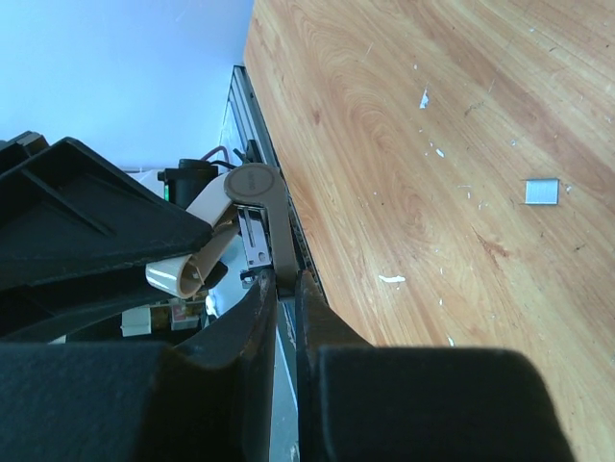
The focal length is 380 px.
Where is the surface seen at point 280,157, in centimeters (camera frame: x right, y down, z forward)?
(-3.5, -10.0, 52.7)

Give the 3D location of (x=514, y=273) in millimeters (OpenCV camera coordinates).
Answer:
(115, 25, 203)

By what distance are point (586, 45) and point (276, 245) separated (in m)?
0.167

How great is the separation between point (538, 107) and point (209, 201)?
170mm

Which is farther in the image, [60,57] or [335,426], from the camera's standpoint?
[60,57]

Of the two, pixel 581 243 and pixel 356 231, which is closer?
pixel 581 243

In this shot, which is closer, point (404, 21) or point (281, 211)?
point (281, 211)

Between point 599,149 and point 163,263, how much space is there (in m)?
0.193

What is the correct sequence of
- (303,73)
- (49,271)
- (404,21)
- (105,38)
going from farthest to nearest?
1. (105,38)
2. (303,73)
3. (404,21)
4. (49,271)

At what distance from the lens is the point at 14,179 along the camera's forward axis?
0.146m

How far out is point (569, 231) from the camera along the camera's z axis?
0.579 ft

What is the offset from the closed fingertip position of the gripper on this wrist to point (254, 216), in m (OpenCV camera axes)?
(-0.014, -0.025, 0.005)

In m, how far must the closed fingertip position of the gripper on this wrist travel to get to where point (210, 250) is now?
0.037

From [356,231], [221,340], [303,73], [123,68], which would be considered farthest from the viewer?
[123,68]

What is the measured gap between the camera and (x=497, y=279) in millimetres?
213

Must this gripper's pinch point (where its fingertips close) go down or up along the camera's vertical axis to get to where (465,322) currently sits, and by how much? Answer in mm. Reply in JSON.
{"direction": "down", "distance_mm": 40}

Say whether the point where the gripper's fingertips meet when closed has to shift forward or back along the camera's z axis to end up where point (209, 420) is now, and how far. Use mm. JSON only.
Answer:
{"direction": "back", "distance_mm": 102}

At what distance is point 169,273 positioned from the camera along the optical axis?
0.144 metres

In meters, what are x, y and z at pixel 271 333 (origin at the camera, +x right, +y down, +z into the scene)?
(-0.008, 0.025, 0.090)

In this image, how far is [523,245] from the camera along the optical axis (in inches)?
7.80

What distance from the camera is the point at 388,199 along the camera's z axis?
0.305 m

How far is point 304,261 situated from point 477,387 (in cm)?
44.1

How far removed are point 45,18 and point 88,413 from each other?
77.3 cm

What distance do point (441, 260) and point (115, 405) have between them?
0.810 ft

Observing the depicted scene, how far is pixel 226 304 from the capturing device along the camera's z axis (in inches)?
33.68

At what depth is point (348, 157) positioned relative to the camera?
1.184 feet

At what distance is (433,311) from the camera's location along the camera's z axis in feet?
0.853
